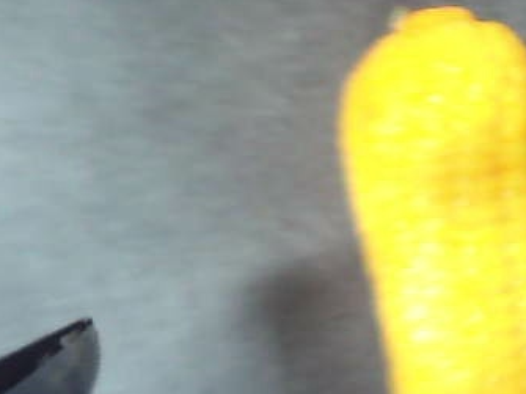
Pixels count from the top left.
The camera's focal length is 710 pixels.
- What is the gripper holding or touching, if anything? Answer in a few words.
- Nothing that can be seen
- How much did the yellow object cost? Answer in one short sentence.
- The photo doesn't show what it cost, so I can't tell.
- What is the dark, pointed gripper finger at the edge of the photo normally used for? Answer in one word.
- Grasping
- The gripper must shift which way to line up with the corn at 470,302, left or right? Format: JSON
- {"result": "right"}
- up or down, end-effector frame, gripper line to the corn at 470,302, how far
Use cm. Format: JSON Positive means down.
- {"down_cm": -0.7}
